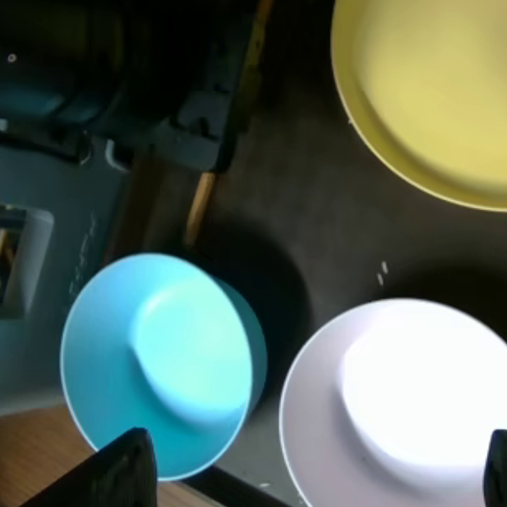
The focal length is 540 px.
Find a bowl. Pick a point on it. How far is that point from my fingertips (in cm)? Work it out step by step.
Where the fingertips would meet: pixel (312, 477), depth ≈ 9.5 cm
Bowl: pixel (162, 337), depth ≈ 33.0 cm
Forward = object depth - fingertip depth = 33.0 - 9.5 = 23.5 cm
Right of the fingertips ≈ -9.3 cm
Down from the fingertips ≈ 0.1 cm
Total distance = √(forward² + right² + down²) = √(23.5² + (-9.3)² + 0.1²) = 25.3 cm
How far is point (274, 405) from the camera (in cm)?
30.8
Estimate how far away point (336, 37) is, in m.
0.28
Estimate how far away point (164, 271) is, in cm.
30.2
